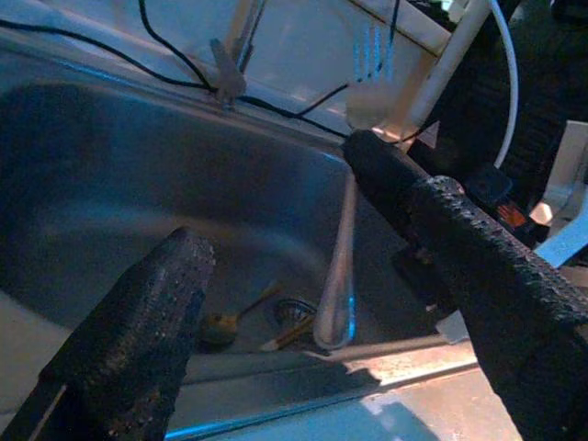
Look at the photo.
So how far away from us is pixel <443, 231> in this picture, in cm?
roughly 8.6 centimetres
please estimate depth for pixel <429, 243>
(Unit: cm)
roughly 9.2 centimetres
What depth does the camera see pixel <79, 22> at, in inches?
roughly 16.8 inches
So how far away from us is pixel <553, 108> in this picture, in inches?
roughly 17.5 inches
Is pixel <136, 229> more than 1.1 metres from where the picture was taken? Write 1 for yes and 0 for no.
0
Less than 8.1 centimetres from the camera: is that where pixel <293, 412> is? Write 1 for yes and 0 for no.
0
